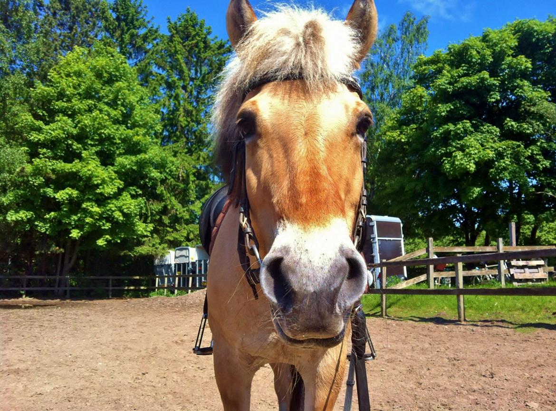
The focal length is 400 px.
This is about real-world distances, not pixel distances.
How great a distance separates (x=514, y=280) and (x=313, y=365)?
13.0 meters

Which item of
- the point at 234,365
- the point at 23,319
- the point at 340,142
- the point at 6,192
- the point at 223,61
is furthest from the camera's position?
the point at 223,61

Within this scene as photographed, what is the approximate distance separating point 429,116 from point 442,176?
10.4 ft

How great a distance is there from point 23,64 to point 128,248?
1122cm

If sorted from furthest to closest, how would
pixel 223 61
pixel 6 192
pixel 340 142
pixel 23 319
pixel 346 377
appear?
pixel 223 61 > pixel 6 192 > pixel 23 319 > pixel 346 377 > pixel 340 142

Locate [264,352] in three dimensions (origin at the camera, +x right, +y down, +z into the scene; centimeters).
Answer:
(-7, 84, 230)

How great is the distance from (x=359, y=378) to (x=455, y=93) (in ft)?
66.7

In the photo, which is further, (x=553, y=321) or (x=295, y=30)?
(x=553, y=321)

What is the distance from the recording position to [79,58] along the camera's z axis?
21625 mm

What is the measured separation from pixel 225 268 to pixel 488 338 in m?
6.78

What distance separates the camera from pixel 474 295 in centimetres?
1063

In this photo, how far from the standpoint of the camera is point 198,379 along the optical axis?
591 cm

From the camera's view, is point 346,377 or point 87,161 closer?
point 346,377

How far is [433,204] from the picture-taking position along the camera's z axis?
69.6 ft

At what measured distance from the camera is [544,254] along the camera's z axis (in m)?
7.38

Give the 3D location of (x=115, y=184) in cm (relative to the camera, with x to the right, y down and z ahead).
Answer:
(-785, -100, 1944)

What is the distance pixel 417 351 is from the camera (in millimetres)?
6953

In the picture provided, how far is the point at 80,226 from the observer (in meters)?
19.5

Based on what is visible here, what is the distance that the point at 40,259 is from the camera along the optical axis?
77.0 feet

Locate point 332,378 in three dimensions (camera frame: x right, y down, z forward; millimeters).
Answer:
(318, 1011, 2357)

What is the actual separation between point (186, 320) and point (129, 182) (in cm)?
1174

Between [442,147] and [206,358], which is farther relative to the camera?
[442,147]

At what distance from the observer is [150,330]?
9.97 meters
